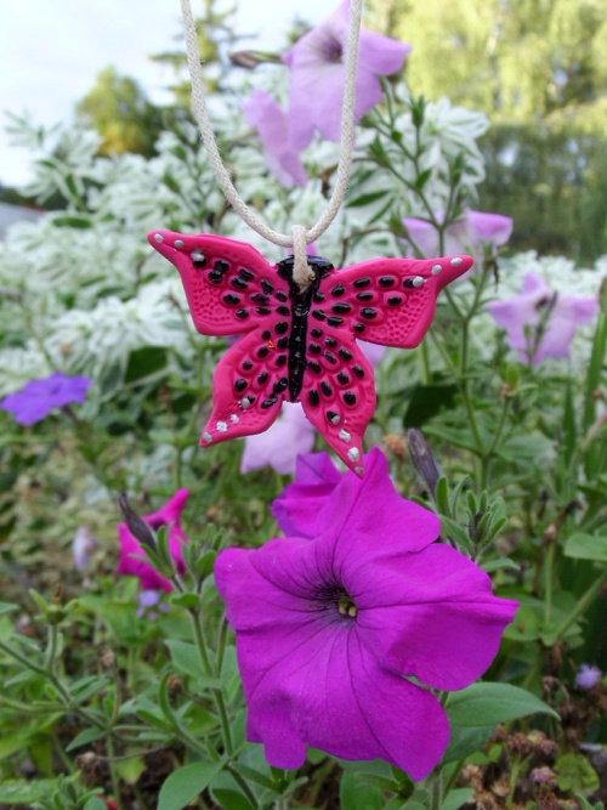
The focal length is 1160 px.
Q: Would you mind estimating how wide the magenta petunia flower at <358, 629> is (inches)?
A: 2.6 inches
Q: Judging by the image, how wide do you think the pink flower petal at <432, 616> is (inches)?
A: 1.2 inches
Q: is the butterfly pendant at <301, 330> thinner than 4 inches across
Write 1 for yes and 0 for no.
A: 1
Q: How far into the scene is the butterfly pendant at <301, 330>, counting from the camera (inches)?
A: 10.1 inches
